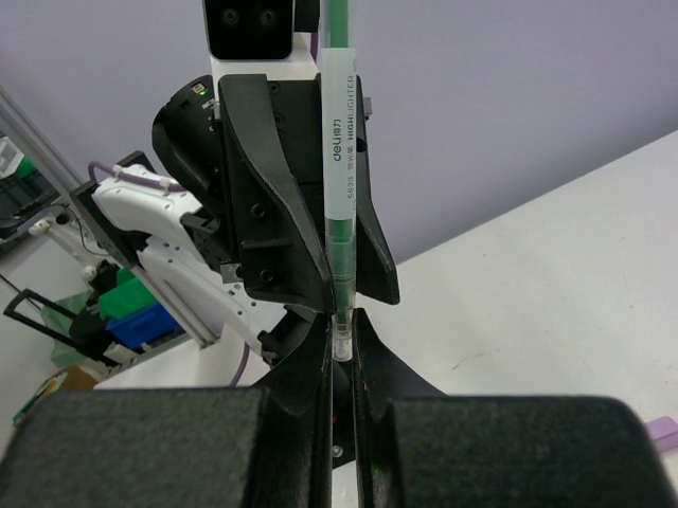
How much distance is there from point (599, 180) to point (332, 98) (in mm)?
690

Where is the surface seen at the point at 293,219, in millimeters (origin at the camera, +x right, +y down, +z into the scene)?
(-19, -14, 147)

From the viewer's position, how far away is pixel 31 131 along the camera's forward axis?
602mm

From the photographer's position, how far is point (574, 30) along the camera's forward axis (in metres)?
0.626

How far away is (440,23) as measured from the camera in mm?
603

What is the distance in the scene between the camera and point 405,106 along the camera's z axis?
65.5cm

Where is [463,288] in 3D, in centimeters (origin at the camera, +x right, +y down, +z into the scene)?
(17.1, 4.1, 61.5)

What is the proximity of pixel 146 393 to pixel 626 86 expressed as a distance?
851mm

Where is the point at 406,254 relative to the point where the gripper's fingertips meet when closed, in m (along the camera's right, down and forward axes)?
(0.113, -0.029, 0.641)

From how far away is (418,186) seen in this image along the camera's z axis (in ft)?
2.378

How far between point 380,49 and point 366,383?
0.629 metres

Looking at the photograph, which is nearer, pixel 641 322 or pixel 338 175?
pixel 338 175

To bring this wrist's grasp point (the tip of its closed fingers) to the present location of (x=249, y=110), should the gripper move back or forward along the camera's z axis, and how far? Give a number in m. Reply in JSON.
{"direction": "forward", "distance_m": 0.026}

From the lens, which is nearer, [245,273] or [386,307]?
[245,273]

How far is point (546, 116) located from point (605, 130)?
0.383ft

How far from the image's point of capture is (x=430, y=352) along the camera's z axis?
1.799 ft

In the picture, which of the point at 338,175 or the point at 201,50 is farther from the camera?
the point at 201,50

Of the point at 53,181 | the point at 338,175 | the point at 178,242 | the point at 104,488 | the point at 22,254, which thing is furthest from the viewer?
the point at 22,254

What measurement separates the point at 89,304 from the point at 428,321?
1252 millimetres

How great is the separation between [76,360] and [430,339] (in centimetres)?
235.9

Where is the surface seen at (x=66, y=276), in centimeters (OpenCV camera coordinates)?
(-182.2, 10.6, 267.2)

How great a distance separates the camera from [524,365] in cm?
46.9

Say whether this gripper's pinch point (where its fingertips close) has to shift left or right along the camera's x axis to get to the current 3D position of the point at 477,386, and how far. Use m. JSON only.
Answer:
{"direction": "right", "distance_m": 0.150}

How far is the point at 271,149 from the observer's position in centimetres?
16.7

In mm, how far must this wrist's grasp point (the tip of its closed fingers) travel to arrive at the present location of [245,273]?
61

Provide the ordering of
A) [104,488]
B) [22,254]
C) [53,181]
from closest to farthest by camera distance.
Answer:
[104,488] < [53,181] < [22,254]

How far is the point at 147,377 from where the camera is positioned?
2.684 feet
